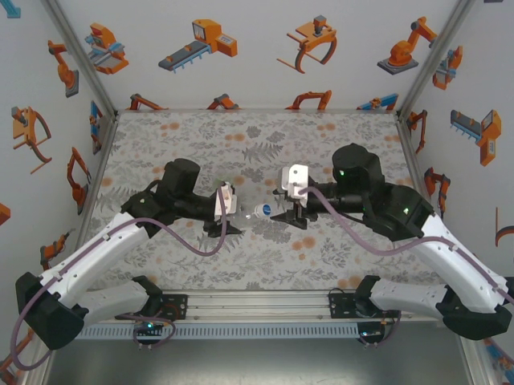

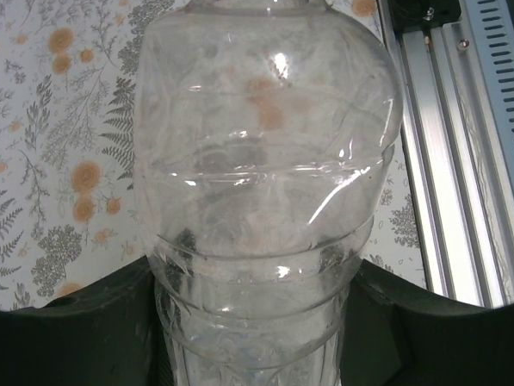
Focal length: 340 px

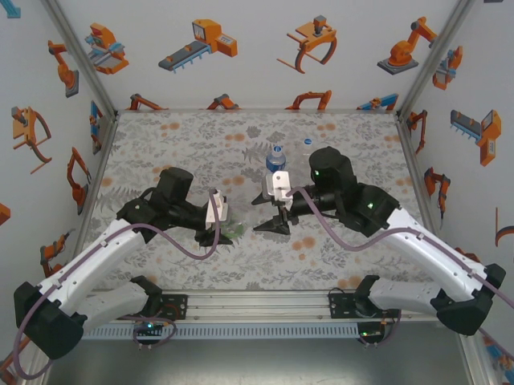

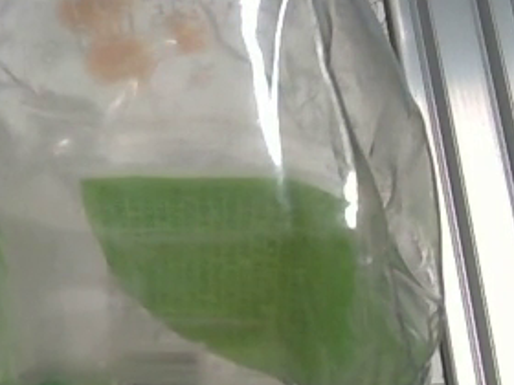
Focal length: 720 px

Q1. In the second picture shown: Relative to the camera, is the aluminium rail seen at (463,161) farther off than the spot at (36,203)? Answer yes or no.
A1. no

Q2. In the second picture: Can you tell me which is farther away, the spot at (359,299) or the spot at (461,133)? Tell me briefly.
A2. I think the spot at (461,133).

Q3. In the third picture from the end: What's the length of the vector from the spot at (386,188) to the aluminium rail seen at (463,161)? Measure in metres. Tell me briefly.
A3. I'd say 0.082 metres.

